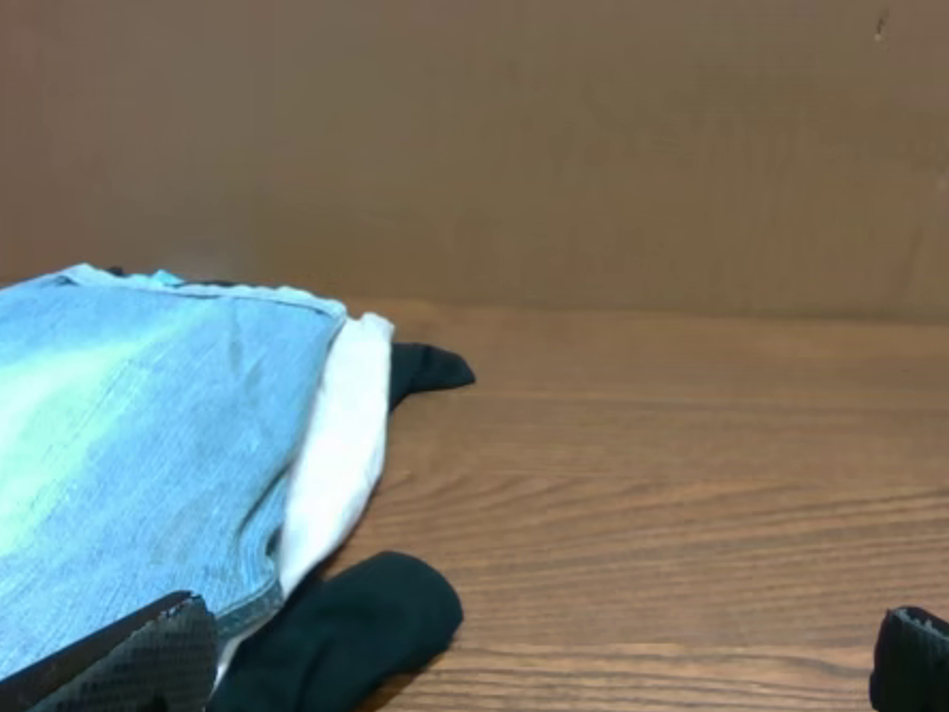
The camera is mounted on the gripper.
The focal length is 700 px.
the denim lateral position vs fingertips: left by 0.224 metres
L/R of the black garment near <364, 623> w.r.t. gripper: left
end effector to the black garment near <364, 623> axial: 0.133 metres
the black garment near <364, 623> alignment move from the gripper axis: left by 0.072 metres / down by 0.131 metres
